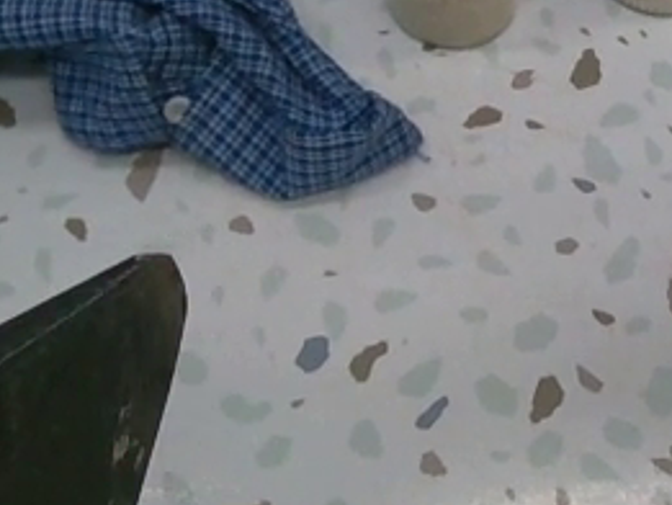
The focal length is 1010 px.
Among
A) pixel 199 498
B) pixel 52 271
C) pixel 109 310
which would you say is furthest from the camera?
pixel 52 271

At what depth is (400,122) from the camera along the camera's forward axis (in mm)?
437

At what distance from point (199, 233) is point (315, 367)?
7.8cm

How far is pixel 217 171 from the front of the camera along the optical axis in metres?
0.457

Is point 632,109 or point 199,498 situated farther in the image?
point 632,109

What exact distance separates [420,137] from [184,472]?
168 millimetres

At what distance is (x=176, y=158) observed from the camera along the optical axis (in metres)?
0.461

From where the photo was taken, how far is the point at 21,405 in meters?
0.110

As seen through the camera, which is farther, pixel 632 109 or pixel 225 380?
pixel 632 109

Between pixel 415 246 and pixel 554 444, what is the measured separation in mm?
102

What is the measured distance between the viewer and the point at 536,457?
0.400m

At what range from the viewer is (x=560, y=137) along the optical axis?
17.98 inches

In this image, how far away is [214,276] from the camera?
1.434 ft

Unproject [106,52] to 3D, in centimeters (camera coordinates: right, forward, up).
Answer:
(-9.1, 41.9, 8.1)

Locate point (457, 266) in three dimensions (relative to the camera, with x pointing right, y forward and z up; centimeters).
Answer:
(5.2, 43.4, -0.6)

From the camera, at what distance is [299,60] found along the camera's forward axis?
1.405ft

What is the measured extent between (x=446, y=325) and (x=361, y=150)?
0.265ft

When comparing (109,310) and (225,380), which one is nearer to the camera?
(109,310)

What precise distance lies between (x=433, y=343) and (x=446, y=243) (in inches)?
1.78

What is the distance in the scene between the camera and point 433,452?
403 mm

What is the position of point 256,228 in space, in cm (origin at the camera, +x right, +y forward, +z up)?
(-3.3, 44.6, 1.1)

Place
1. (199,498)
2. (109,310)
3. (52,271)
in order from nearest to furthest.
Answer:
(109,310), (199,498), (52,271)

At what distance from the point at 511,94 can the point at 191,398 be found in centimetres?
19.5
